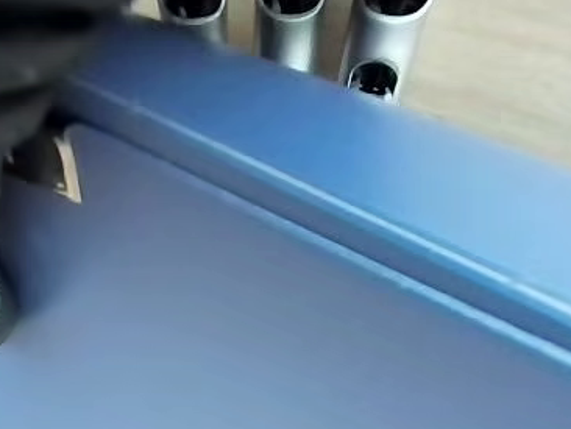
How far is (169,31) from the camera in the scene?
87 mm

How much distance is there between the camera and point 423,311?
0.232ft

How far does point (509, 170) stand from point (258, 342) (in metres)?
0.046

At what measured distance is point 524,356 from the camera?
0.229ft

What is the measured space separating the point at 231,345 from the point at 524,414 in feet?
0.135

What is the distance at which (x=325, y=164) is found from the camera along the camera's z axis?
7.3 cm

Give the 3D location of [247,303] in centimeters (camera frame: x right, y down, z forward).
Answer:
(-0.6, 1.4, 8.0)

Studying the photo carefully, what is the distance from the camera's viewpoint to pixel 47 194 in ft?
0.264

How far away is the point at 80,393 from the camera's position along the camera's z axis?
0.312 feet

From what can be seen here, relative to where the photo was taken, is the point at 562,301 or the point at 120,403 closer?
the point at 562,301

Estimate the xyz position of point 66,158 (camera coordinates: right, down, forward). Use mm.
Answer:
(-36, -9, 76)

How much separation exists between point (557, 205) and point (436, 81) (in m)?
0.089

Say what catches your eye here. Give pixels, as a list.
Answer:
- blue folder (250, 398)

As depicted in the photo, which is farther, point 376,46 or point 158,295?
point 376,46

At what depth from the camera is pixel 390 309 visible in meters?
0.072

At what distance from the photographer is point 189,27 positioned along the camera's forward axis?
4.29 inches

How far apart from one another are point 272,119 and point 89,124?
0.029m
